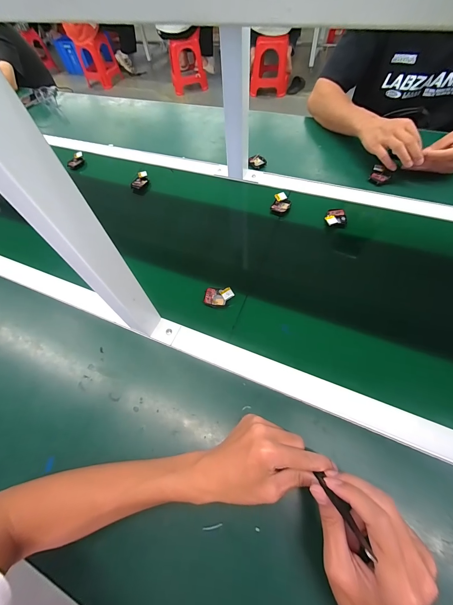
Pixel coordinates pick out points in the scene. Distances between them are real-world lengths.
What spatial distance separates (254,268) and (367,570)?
0.786m

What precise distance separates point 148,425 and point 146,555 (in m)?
0.138

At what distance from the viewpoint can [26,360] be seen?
419mm

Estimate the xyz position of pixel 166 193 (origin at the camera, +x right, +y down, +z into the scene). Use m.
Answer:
(-0.162, -0.293, 0.659)

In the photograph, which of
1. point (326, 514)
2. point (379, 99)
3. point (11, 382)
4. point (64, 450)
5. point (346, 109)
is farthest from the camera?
point (379, 99)

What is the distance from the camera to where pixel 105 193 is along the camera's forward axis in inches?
23.48

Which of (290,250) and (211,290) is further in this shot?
(290,250)

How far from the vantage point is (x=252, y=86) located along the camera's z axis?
7.275 feet

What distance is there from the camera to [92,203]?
22.92 inches

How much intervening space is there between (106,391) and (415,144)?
73.0 cm

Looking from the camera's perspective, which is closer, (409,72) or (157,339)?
(157,339)

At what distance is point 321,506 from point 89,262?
1.121 ft

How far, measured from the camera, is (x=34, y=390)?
39.3 centimetres

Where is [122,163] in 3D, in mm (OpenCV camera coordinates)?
(-317, -419, 736)

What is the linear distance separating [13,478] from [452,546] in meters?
0.537

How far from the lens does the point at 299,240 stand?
2.861 feet

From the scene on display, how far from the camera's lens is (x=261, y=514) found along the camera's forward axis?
30.7 centimetres

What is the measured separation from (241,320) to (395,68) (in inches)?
31.93

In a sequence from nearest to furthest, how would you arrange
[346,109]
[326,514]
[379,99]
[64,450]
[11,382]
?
[326,514]
[64,450]
[11,382]
[346,109]
[379,99]

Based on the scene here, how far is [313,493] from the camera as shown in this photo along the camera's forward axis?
0.863ft

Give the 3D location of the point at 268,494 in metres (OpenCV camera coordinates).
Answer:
(0.044, 0.204, 0.273)

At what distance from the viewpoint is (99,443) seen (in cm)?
35.3
